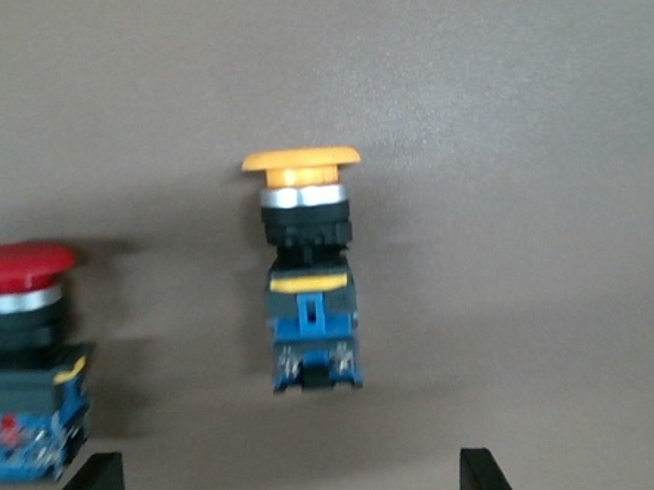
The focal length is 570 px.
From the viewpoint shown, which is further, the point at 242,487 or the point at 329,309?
the point at 242,487

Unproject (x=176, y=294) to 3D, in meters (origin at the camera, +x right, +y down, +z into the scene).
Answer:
(-0.056, 0.019, 0.214)

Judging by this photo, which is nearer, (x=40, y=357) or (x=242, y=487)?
(x=40, y=357)

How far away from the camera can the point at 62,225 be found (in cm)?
21.0

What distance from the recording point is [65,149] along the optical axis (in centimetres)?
20.7

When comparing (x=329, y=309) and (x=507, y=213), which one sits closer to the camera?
(x=329, y=309)

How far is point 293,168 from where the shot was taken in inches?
7.23

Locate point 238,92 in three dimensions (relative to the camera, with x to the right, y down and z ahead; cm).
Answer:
(-3.2, -5.5, 20.6)

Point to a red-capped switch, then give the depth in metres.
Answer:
(9, 338), 0.187 metres

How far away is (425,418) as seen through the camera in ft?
0.73

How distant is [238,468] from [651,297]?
6.88 inches

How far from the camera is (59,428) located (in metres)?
0.19

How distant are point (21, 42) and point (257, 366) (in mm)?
145

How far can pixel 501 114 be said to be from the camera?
0.686ft

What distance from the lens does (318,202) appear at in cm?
18.4

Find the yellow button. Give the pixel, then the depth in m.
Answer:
[304,285], 0.181 m

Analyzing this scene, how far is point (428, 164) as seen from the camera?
8.31 inches

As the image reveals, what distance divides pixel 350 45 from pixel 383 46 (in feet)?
0.04

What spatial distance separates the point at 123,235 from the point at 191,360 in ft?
0.18
